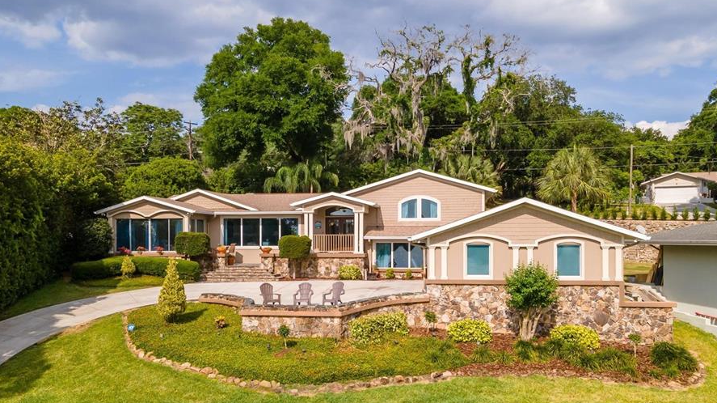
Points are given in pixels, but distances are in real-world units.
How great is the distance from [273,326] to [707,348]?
1327 cm

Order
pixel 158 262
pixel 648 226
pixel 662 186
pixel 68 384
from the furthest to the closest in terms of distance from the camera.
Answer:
pixel 662 186, pixel 648 226, pixel 158 262, pixel 68 384

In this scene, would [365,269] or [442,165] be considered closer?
[365,269]

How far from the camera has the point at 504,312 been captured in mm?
15422

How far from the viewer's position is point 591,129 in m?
47.7

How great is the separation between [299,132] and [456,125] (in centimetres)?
1439

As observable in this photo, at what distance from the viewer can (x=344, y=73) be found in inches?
1469

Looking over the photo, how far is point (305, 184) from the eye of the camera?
34.1m

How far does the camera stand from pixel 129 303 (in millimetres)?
17631

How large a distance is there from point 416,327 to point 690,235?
10.9 metres

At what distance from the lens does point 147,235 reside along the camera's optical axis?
962 inches

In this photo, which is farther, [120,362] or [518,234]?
[518,234]

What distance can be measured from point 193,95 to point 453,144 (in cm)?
2283

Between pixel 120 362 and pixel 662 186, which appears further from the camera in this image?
pixel 662 186

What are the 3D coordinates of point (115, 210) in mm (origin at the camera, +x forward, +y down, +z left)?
(24186, 485, 12701)

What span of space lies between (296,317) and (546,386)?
7140mm

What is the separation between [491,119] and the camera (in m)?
37.9

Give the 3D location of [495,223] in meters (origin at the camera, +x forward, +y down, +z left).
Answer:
(15.62, 0.74, -4.51)

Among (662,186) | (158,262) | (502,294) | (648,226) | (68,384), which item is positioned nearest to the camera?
(68,384)

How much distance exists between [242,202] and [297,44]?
17.5 metres

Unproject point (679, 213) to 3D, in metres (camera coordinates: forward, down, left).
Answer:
(36.52, 0.91, -24.55)

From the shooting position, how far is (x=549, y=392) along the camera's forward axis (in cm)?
1161

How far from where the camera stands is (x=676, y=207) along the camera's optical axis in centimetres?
3944
